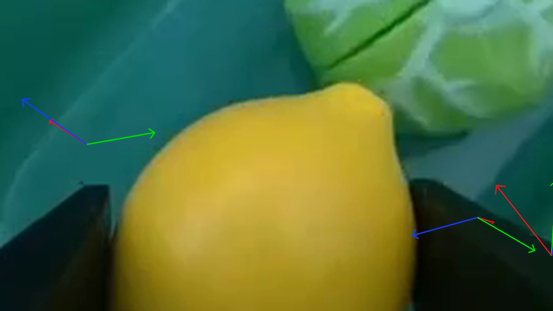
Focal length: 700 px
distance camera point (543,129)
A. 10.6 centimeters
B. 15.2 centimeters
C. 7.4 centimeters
B. 15.2 centimeters
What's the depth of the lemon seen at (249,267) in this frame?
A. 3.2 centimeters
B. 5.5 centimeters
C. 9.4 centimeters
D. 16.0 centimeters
C. 9.4 centimeters
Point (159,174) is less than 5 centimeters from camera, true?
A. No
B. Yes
A. No
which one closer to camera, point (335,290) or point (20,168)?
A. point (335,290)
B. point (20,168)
A. point (335,290)
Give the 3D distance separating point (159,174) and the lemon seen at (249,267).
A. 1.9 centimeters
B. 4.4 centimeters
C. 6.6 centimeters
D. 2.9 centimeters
A. 1.9 centimeters
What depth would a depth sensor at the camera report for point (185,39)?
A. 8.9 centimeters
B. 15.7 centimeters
B. 15.7 centimeters
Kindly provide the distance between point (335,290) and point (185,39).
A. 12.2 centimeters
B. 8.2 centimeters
B. 8.2 centimeters
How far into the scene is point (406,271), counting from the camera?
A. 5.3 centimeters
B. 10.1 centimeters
B. 10.1 centimeters
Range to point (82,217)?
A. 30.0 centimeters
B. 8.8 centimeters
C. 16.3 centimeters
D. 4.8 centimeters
B. 8.8 centimeters
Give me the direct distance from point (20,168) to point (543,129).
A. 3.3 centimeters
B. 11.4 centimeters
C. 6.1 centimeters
B. 11.4 centimeters
